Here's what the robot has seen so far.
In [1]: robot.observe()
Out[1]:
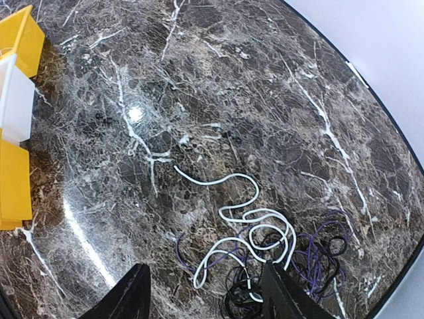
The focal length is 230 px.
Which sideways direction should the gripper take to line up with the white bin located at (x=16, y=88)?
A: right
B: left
B: left
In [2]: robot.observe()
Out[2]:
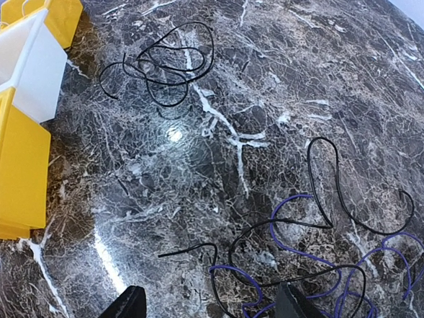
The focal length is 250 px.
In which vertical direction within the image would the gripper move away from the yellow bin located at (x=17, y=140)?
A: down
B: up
A: down
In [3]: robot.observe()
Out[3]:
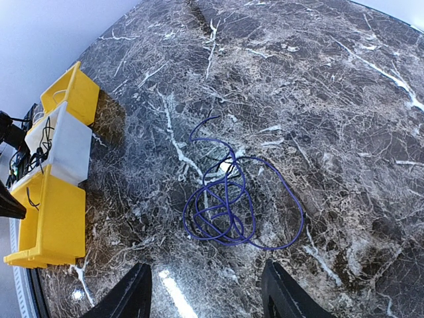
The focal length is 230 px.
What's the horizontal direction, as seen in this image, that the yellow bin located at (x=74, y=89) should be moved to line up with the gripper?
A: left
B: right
B: right
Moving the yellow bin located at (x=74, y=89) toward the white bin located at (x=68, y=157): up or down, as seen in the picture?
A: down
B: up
A: down
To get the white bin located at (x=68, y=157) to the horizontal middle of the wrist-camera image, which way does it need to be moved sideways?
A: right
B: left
A: right
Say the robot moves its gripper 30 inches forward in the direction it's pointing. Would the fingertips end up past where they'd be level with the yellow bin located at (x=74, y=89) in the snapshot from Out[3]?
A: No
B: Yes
B: Yes
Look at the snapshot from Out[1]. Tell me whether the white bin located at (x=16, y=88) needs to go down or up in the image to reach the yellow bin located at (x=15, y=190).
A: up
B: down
B: down
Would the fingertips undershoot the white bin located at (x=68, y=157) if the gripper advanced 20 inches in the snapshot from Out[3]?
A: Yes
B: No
B: No
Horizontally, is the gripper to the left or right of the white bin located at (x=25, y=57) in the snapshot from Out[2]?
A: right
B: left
A: right
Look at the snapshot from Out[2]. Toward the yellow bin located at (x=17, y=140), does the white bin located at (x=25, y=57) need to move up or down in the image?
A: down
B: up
A: down
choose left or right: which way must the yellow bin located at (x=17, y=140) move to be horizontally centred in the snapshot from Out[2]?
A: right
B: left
A: right
